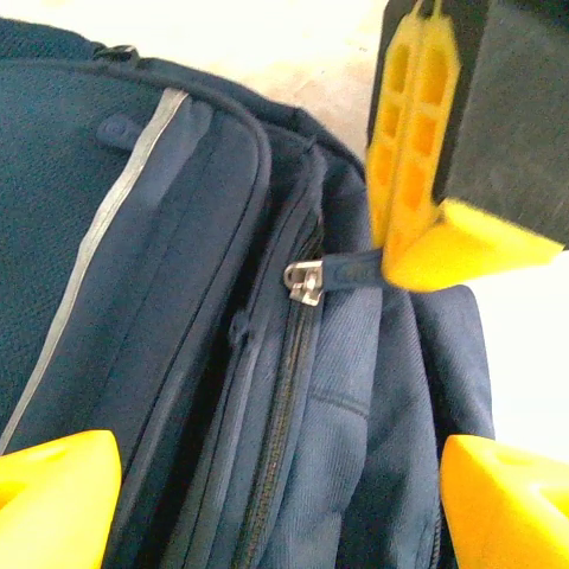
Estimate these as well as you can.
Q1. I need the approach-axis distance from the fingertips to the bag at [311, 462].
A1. 1.7 cm

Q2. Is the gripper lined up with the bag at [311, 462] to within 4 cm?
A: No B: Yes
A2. B: Yes

